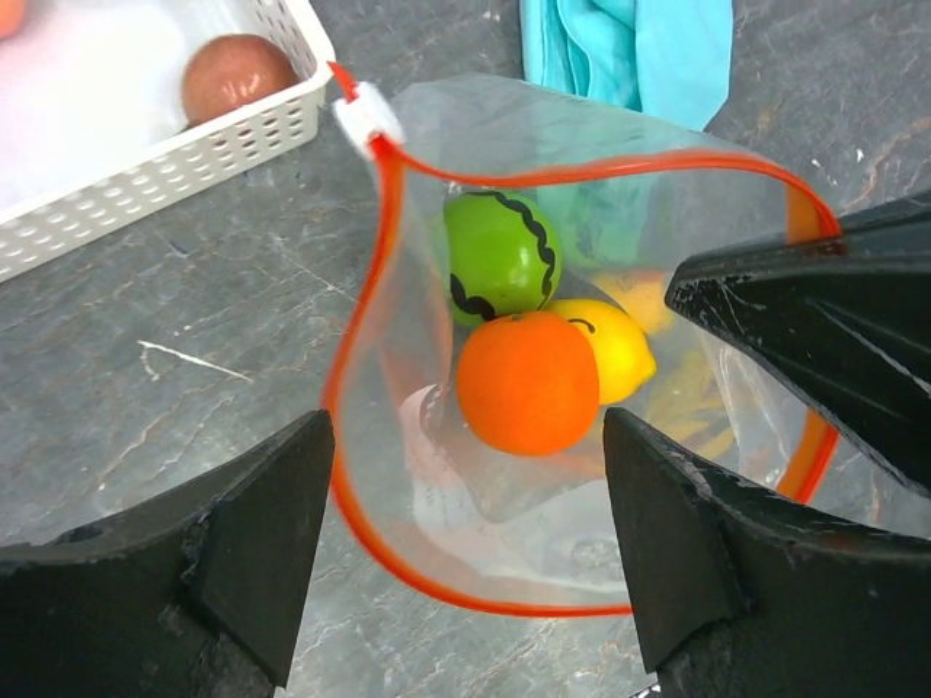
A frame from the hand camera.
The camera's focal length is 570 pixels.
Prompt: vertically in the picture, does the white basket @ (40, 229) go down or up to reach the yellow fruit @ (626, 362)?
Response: down

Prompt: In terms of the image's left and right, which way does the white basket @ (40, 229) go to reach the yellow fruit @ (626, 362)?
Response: right

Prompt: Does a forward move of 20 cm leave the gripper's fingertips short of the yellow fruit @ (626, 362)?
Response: no

